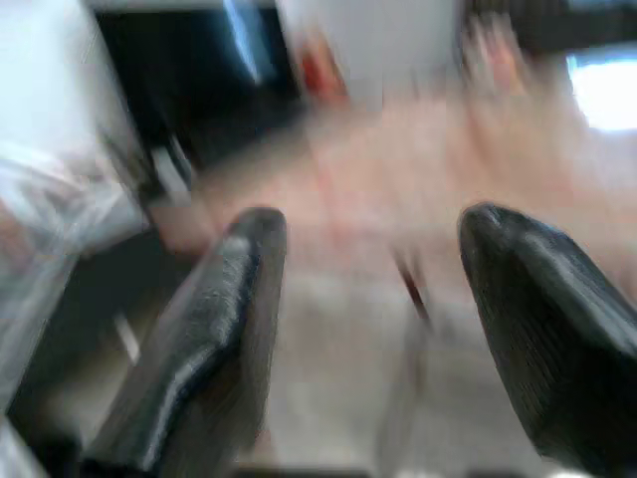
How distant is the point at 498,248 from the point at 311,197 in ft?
1.47

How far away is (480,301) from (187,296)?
6.4 centimetres

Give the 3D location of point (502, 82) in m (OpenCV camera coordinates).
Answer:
(0.444, -0.367, 0.968)

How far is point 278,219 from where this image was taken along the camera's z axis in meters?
0.09

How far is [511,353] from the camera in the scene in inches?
3.02

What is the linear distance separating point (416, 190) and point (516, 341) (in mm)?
417

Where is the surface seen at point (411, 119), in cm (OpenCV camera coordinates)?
(19.8, -24.2, 85.3)

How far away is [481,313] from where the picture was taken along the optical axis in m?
0.09

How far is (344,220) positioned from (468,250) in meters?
0.35

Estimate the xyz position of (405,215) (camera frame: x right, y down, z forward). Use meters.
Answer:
(0.093, -0.020, 0.428)

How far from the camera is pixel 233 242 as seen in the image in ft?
0.24

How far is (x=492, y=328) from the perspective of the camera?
85mm

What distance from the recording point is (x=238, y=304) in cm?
6.1

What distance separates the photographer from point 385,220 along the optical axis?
42.4cm

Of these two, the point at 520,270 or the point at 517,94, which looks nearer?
the point at 520,270

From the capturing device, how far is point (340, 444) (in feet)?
2.88

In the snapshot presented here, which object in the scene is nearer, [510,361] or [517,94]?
[510,361]

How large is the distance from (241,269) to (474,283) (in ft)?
0.18

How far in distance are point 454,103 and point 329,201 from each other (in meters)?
0.56

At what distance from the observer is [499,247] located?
0.08 metres
